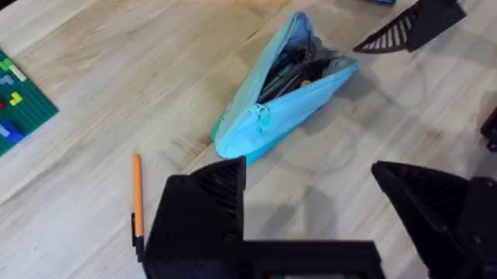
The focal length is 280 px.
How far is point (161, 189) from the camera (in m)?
0.403
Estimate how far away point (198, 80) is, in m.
0.453
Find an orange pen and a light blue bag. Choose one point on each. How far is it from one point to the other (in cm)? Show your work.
Orange pen: at (137, 216), depth: about 38.3 cm
Light blue bag: at (254, 124), depth: about 35.5 cm
Difference across the image: about 20.0 cm
Depth difference = 38.3 - 35.5 = 2.8 cm
Straight-line distance = sqrt(difference across the image^2 + depth difference^2) = sqrt(20.0^2 + 2.8^2) = 20.2 cm
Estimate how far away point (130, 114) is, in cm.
43.0
